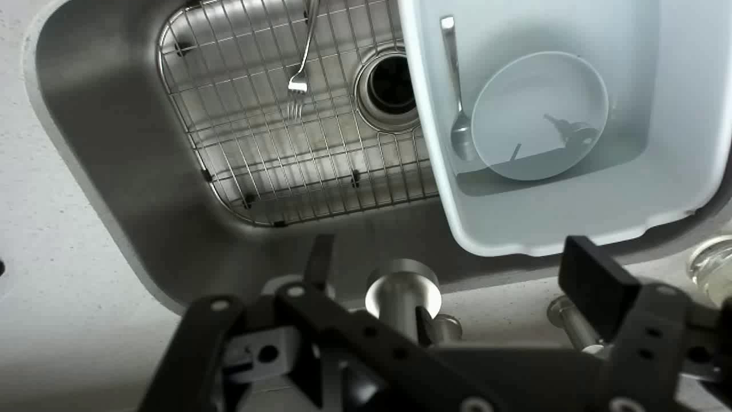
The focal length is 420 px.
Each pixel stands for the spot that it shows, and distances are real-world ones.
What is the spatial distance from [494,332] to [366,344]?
23.12 inches

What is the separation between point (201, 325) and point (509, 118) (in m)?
0.561

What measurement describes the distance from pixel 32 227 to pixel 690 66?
77.5 centimetres

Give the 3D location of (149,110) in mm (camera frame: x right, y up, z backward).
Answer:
(-314, 139, -600)

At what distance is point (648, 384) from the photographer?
0.244ft

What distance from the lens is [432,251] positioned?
59.5 centimetres

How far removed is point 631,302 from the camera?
12.2 cm

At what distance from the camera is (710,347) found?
4.38 inches

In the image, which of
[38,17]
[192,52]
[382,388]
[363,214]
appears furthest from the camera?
[363,214]

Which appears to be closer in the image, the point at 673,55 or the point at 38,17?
the point at 38,17

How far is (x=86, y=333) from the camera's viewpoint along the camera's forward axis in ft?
1.878

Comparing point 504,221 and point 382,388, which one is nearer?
point 382,388

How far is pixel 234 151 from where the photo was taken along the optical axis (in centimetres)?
67.5

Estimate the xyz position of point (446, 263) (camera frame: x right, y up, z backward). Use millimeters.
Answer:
(105, -75, -565)

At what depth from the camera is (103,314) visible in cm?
55.5

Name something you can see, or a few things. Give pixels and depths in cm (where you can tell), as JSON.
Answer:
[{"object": "white tub", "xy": [680, 199], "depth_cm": 49.9}, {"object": "spoon", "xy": [456, 75], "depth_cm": 58.2}, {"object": "sink", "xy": [103, 131], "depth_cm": 50.1}, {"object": "round pale dish", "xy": [537, 109], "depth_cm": 57.8}, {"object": "fork", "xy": [302, 75], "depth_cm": 61.2}, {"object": "wire grid", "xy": [274, 155]}]

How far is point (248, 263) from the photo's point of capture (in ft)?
2.203

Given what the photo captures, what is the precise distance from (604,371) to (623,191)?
549 millimetres
